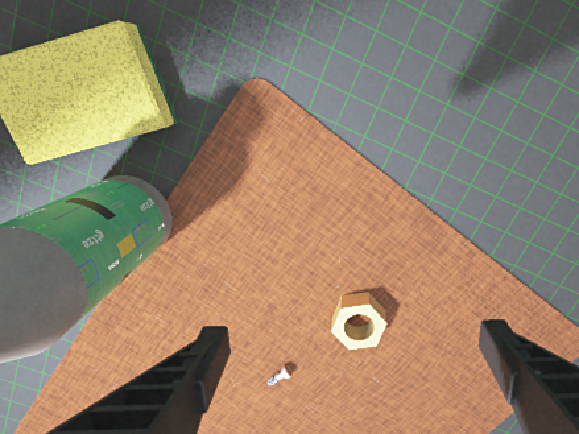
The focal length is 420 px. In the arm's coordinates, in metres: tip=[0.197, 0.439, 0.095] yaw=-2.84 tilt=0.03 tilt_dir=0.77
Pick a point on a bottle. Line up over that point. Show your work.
Bottle: at (16, 288)
Spot straight below the gripper: (352, 197)
Offset right in the picture ≈ -0.147 m
Offset up in the picture ≈ 0.001 m
Picture right, in the arm's axes = (cos(yaw), sin(yaw)) = (cos(-2.84), sin(-2.84)) = (-0.955, -0.297)
Picture up, in the arm's axes = (-sin(yaw), cos(yaw)) = (0.297, -0.955)
Move = offset right · picture right + offset up · picture up = -0.147 · (-0.955, -0.297) + 0.001 · (0.297, -0.955) = (0.141, 0.043) m
Goal = tip + move = (0.197, 0.439) + (0.141, 0.043) = (0.338, 0.482) m
Distance to move = √(0.141² + 0.043²) = 0.147 m
Lined up already (within 0.02 m)? 0.147 ≥ 0.02, so no
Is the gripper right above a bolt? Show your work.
Bolt: at (284, 373)
Spot straight below the gripper: (352, 197)
Offset right in the picture ≈ -0.061 m
Offset up in the picture ≈ -0.153 m
Picture right, in the arm's axes = (cos(yaw), sin(yaw)) = (cos(-2.84), sin(-2.84)) = (-0.955, -0.297)
Picture up, in the arm's axes = (-sin(yaw), cos(yaw)) = (0.297, -0.955)
Move = offset right · picture right + offset up · picture up = -0.061 · (-0.955, -0.297) + (-0.153) · (0.297, -0.955) = (0.013, 0.164) m
Goal = tip + move = (0.197, 0.439) + (0.013, 0.164) = (0.210, 0.603) m
Distance to move = √(0.013² + 0.164²) = 0.165 m
Lined up (within 0.02 m)? 0.165 ≥ 0.02, so no
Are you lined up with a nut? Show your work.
Nut: at (359, 331)
Spot straight below the gripper: (352, 197)
Offset right in the picture ≈ 0.004 m
Offset up in the picture ≈ -0.113 m
Picture right, in the arm's axes = (cos(yaw), sin(yaw)) = (cos(-2.84), sin(-2.84)) = (-0.955, -0.297)
Picture up, in the arm's axes = (-sin(yaw), cos(yaw)) = (0.297, -0.955)
Move = offset right · picture right + offset up · picture up = 0.004 · (-0.955, -0.297) + (-0.113) · (0.297, -0.955) = (-0.037, 0.107) m
Goal = tip + move = (0.197, 0.439) + (-0.037, 0.107) = (0.160, 0.546) m
Distance to move = √((-0.037)² + 0.107²) = 0.113 m
Lined up (within 0.02 m)? 0.113 ≥ 0.02, so no
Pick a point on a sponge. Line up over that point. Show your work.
Sponge: at (78, 91)
Spot straight below the gripper: (352, 197)
Offset right in the picture ≈ -0.172 m
Offset up in the picture ≈ 0.079 m
Picture right, in the arm's axes = (cos(yaw), sin(yaw)) = (cos(-2.84), sin(-2.84)) = (-0.955, -0.297)
Picture up, in the arm's axes = (-sin(yaw), cos(yaw)) = (0.297, -0.955)
Move = offset right · picture right + offset up · picture up = -0.172 · (-0.955, -0.297) + 0.079 · (0.297, -0.955) = (0.188, -0.024) m
Goal = tip + move = (0.197, 0.439) + (0.188, -0.024) = (0.385, 0.415) m
Distance to move = √(0.188² + (-0.024)²) = 0.190 m
Lined up already (within 0.02 m)? 0.190 ≥ 0.02, so no
